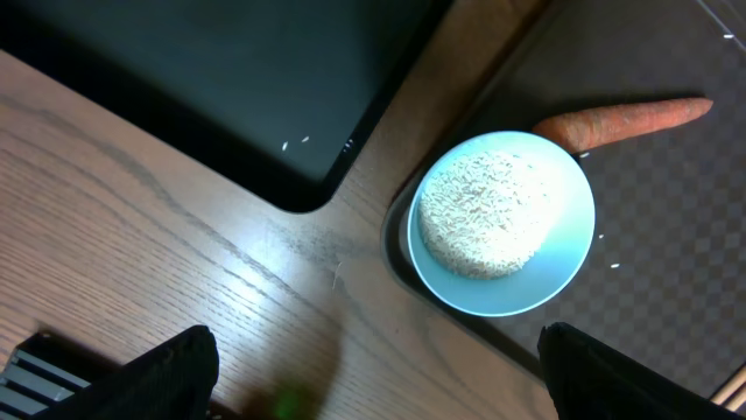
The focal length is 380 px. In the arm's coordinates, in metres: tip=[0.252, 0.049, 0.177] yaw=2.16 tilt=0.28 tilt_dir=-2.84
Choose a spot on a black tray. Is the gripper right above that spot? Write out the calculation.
Black tray: pixel (612, 51)
Where the gripper would land: (354, 207)
Error right in the image ≈ 0.180 m
Error up in the image ≈ 0.112 m
Image right, in the arm's axes = (cos(yaw), sin(yaw)) = (cos(2.16), sin(2.16)) = (-0.556, 0.831)
Image up, in the arm's axes = (-sin(yaw), cos(yaw)) = (-0.831, -0.556)
Move = error right × image right + error up × image up = 0.180 × (-0.556, 0.831) + 0.112 × (-0.831, -0.556) = (-0.193, 0.087) m
Target = tip + move = (0.252, 0.049) + (-0.193, 0.087) = (0.059, 0.136) m
Length of the move = √((-0.193)² + 0.087²) = 0.212 m
Lined up (within 0.02 m)? 0.212 ≥ 0.02, so no
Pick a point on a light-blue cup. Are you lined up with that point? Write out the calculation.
Light-blue cup: pixel (504, 296)
Where the gripper would land: (354, 207)
Error right in the image ≈ 0.103 m
Error up in the image ≈ -0.057 m
Image right, in the arm's axes = (cos(yaw), sin(yaw)) = (cos(2.16), sin(2.16)) = (-0.556, 0.831)
Image up, in the arm's axes = (-sin(yaw), cos(yaw)) = (-0.831, -0.556)
Move = error right × image right + error up × image up = 0.103 × (-0.556, 0.831) + (-0.057) × (-0.831, -0.556) = (-0.010, 0.117) m
Target = tip + move = (0.252, 0.049) + (-0.010, 0.117) = (0.242, 0.166) m
Length of the move = √((-0.010)² + 0.117²) = 0.117 m
Lined up (within 0.02 m)? 0.117 ≥ 0.02, so no
